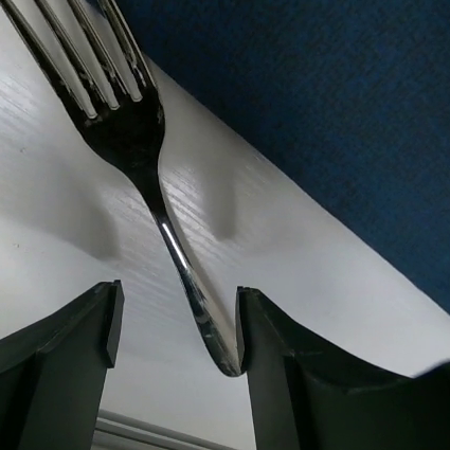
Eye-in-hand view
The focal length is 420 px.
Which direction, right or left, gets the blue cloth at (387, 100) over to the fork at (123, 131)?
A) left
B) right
A) left

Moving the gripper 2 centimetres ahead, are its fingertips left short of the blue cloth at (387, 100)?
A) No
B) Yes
B) Yes

